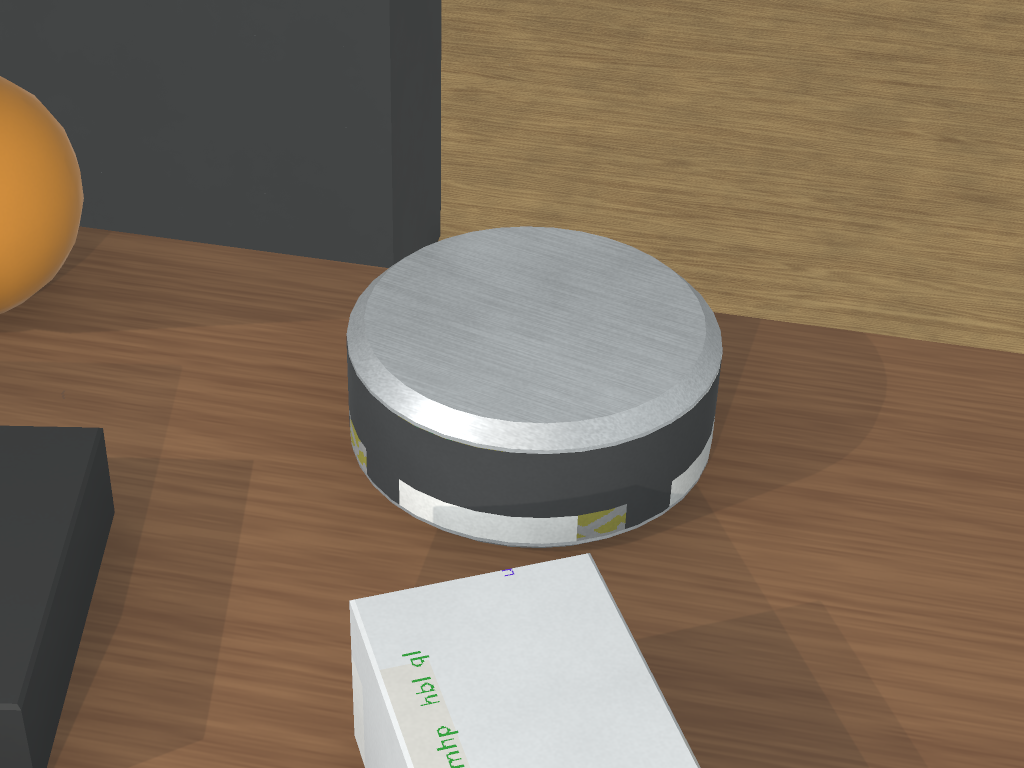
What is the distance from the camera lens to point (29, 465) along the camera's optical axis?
1.234 ft

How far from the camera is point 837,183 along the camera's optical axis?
200.6 cm

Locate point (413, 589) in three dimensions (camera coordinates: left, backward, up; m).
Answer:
(0.018, -0.332, -0.038)

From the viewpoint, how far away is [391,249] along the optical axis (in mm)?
1678

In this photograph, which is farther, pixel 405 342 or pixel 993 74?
pixel 993 74

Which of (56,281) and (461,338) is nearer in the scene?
(461,338)

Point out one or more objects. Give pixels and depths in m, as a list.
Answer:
- can [532,386]: 0.387 m

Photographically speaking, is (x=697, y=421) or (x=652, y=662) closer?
(x=652, y=662)

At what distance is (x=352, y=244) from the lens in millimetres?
1684

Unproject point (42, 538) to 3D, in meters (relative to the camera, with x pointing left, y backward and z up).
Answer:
(0.093, -0.358, -0.031)

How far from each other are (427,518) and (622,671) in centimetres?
9.0

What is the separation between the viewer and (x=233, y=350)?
0.454 meters

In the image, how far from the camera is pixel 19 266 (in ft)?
1.432

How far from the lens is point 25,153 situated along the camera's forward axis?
0.432m

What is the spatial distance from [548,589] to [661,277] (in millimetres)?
112

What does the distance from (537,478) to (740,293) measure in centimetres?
146.8

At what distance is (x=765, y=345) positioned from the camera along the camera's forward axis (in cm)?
46.1

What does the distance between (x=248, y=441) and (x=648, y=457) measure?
99mm
